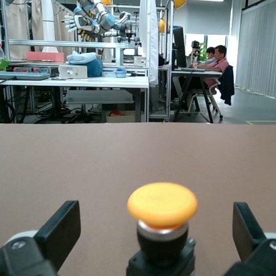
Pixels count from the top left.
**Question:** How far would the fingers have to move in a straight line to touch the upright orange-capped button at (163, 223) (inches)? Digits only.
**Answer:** 1.6

